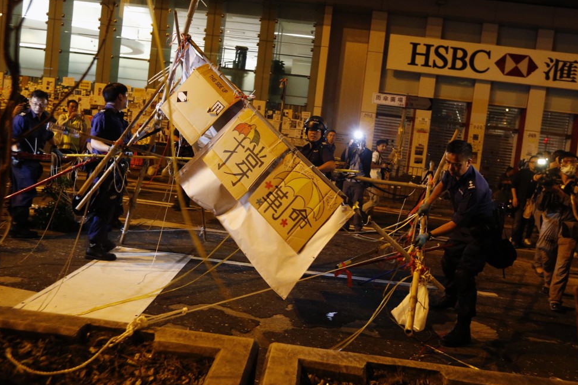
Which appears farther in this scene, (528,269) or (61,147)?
(61,147)

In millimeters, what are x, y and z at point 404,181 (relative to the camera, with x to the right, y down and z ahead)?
(4473, -436, 19925)

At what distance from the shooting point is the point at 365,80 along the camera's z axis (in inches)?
769

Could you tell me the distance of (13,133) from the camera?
7.11m

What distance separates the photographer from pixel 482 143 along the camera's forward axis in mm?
20169

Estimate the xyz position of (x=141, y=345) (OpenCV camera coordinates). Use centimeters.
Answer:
(-86, 89, 297)

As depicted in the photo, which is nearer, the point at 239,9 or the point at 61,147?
the point at 61,147

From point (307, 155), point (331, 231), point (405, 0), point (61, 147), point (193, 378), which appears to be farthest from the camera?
point (405, 0)

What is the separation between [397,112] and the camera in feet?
65.3

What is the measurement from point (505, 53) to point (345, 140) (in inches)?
269

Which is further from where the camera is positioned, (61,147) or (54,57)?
(54,57)

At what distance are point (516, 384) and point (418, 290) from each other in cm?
185

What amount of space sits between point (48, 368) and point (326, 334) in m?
2.89

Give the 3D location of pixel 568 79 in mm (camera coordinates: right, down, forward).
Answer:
(10596, -4291, 19496)

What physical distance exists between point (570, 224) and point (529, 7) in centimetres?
1574

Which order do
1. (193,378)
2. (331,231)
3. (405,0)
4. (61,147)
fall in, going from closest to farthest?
(193,378), (331,231), (61,147), (405,0)

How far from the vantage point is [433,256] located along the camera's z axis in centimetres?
903

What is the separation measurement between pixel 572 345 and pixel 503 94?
644 inches

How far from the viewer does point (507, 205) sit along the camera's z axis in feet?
38.5

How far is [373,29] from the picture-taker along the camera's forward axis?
1954cm

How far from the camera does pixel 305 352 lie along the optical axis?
2873 millimetres

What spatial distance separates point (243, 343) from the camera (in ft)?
9.46

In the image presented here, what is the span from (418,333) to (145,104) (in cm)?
366
